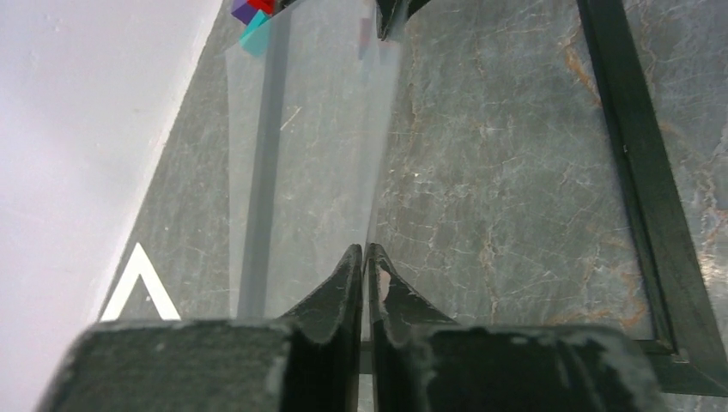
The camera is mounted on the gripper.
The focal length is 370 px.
Tell me whether the thin black strip at column 691, row 369 is left or right of the end effector.
Right.
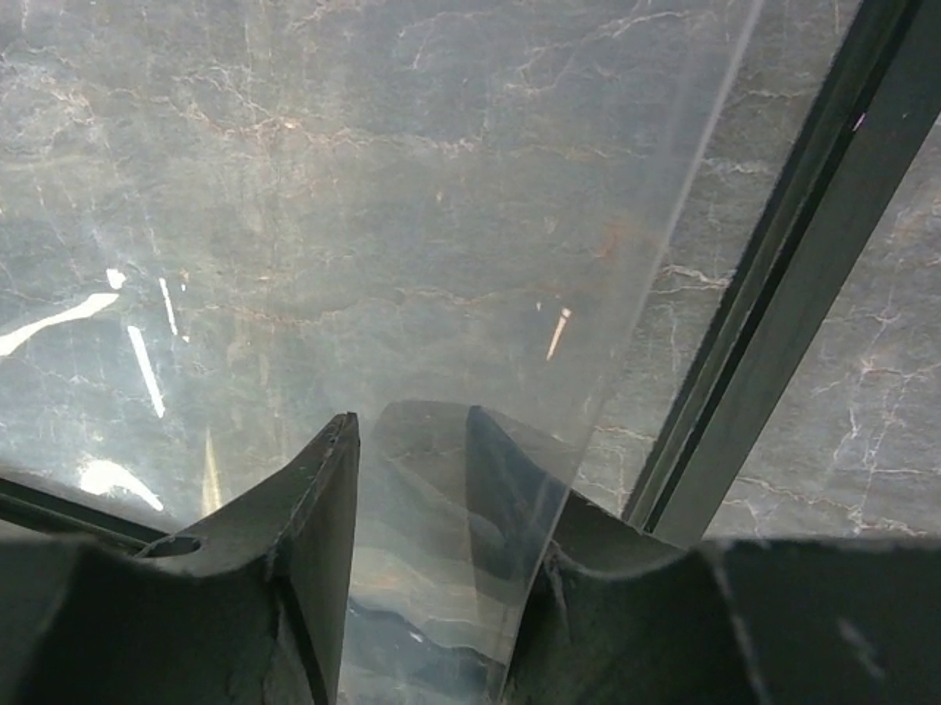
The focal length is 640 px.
Tell me whether the thin black strip at column 913, row 40 is left or right of the end effector.
Right.
